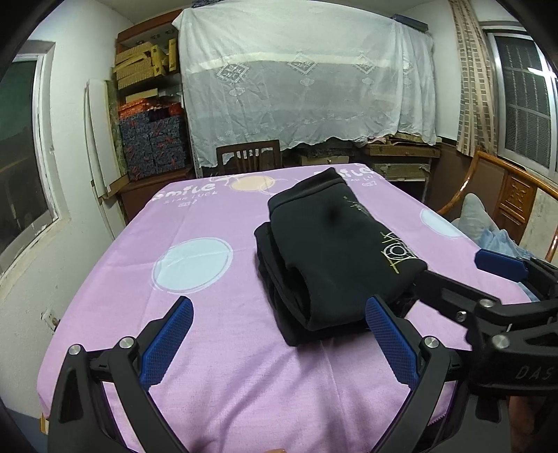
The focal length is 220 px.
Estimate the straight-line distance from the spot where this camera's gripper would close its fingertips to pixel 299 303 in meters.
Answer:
0.091

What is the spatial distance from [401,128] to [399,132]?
0.046 m

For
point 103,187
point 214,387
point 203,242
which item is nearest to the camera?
point 214,387

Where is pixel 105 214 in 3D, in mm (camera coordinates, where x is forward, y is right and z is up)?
(1105, -1201, 155)

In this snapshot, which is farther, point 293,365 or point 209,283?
point 209,283

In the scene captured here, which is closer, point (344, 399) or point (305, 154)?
point (344, 399)

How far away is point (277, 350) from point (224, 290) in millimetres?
128

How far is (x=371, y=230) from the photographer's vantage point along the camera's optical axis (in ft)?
0.807

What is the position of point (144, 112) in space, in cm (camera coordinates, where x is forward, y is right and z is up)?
(111.9, -98.5, 89.8)

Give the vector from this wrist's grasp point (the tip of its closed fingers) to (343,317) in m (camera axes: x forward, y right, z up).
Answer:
(0.044, 0.056, -0.036)

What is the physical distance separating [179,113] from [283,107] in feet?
2.470

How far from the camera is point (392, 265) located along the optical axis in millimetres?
196

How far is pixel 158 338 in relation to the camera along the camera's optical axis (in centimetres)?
7.1

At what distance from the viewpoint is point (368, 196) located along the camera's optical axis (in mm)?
590

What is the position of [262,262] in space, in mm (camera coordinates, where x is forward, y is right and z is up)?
(328, -28, -39)

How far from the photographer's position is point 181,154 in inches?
52.17

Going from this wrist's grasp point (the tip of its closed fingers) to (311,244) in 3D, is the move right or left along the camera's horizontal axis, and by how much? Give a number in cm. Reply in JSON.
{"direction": "right", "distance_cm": 3.6}

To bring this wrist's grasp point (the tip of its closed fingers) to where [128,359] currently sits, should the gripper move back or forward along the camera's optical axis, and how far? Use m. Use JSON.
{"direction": "back", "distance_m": 0.078}

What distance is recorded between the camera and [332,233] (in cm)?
25.8

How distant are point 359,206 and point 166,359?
0.931 feet

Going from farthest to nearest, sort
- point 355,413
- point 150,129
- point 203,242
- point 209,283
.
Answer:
point 150,129
point 203,242
point 209,283
point 355,413

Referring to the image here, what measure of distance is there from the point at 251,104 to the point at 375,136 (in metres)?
0.858

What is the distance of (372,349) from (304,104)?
1341 mm

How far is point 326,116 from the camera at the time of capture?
3.950 ft

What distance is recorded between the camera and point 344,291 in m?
0.190

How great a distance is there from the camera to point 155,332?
7.4 cm

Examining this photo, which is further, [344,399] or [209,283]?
[209,283]
